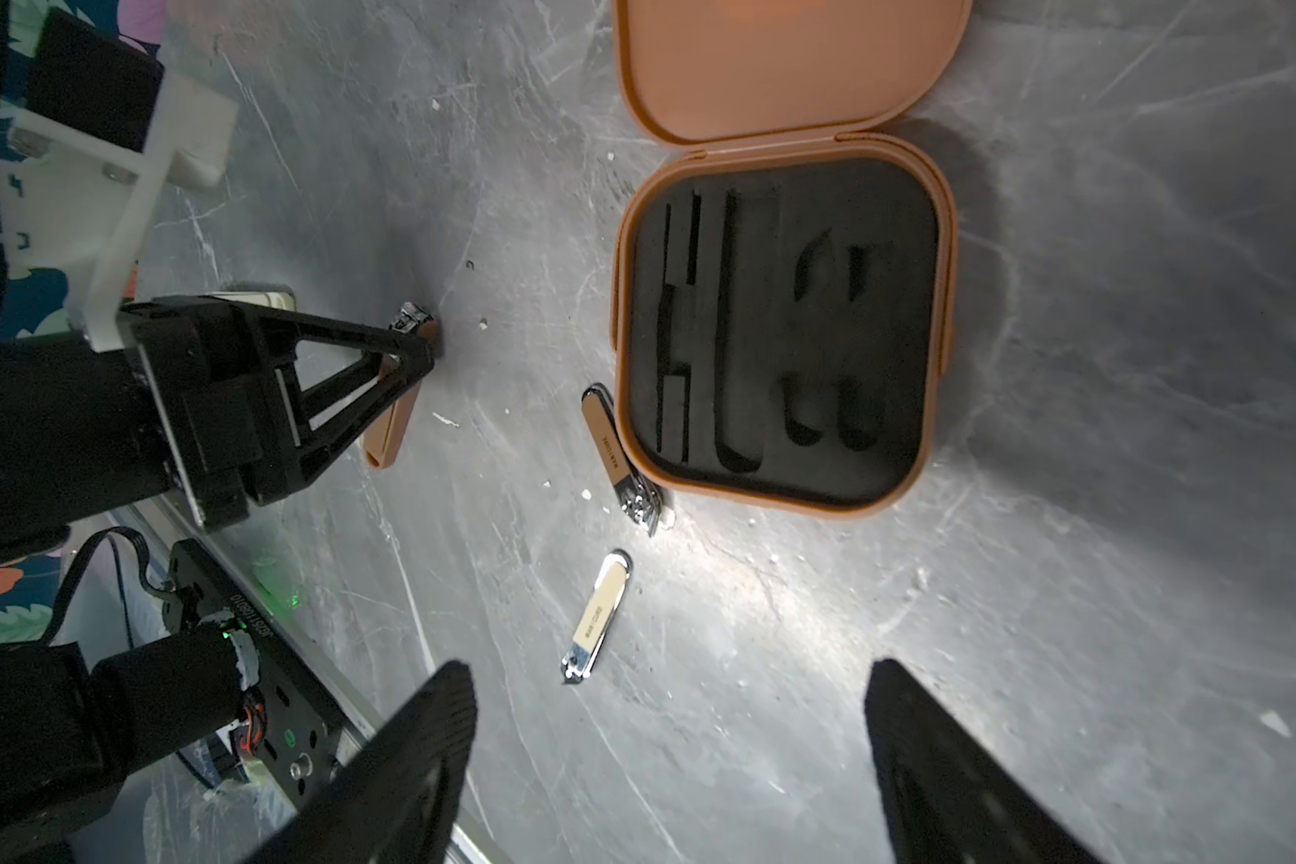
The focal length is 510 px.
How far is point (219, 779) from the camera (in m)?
0.374
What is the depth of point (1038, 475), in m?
0.148
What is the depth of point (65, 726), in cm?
27.0
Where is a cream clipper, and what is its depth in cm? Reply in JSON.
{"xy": [597, 613], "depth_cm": 21.2}
